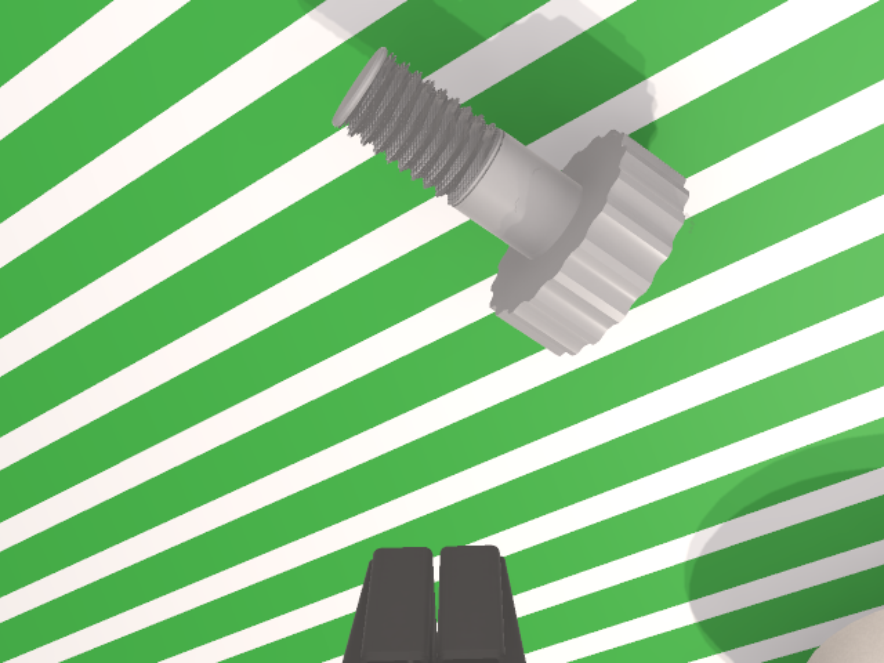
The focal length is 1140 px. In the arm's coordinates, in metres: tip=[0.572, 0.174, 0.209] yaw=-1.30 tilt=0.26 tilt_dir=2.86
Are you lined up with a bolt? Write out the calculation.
Bolt: at (531, 203)
Where the gripper would land: (540, 58)
Offset right in the picture ≈ 0.001 m
Offset up in the picture ≈ -0.014 m
Picture right, in the arm's axes = (cos(yaw), sin(yaw)) = (cos(-1.30), sin(-1.30)) = (0.267, -0.964)
Picture up, in the arm's axes = (-sin(yaw), cos(yaw)) = (0.964, 0.267)
Move = offset right · picture right + offset up · picture up = 0.001 · (0.267, -0.964) + (-0.014) · (0.964, 0.267) = (-0.013, -0.005) m
Target = tip + move = (0.572, 0.174) + (-0.013, -0.005) = (0.559, 0.169) m
Length of the move = √((-0.013)² + (-0.005)²) = 0.014 m
Lined up (within 0.02 m)? 0.014 < 0.02, so yes
